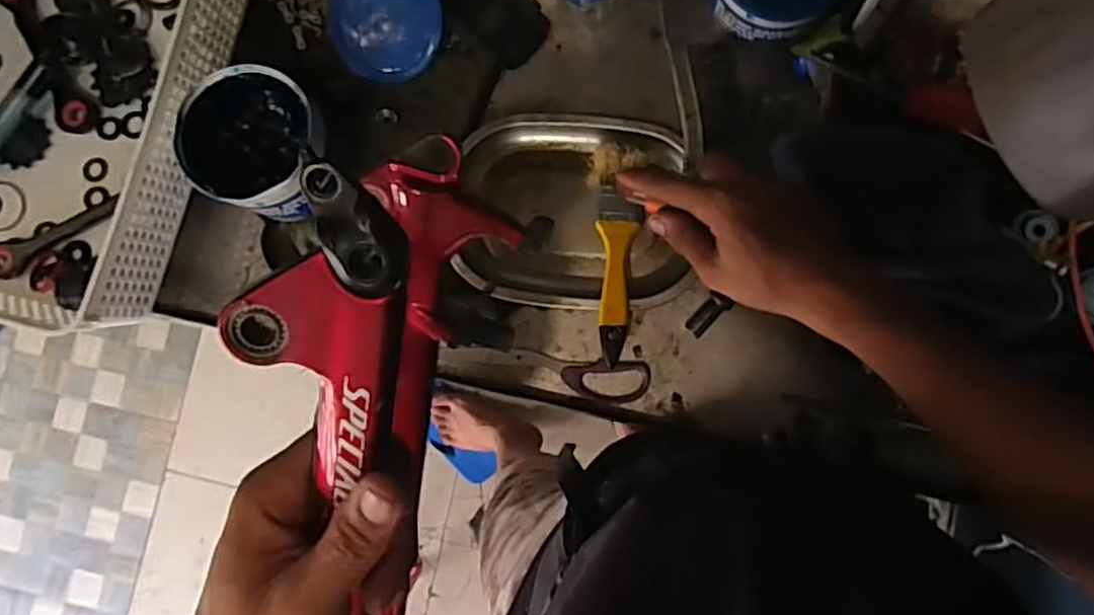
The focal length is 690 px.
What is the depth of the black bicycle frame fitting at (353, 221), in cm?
24.2
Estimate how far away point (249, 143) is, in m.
0.50
